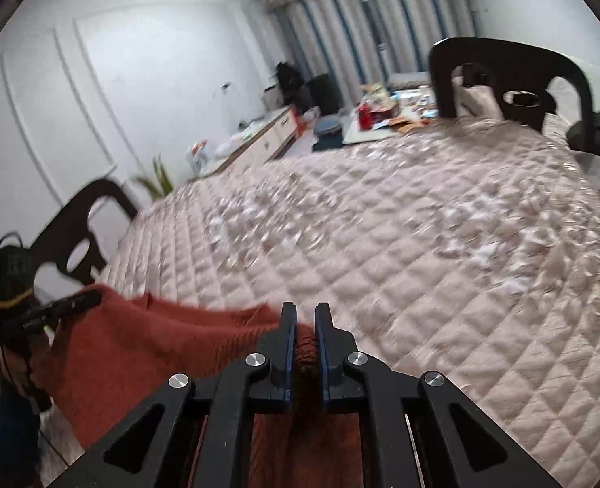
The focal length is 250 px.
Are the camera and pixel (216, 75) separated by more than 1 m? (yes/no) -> Yes
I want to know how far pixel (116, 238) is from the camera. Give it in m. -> Approximately 1.27 m
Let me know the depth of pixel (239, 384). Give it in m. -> Approximately 0.07 m
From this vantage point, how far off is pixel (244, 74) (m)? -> Approximately 2.49 m
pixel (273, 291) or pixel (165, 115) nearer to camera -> Pixel (273, 291)
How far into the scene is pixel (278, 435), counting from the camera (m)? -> Approximately 0.10 m
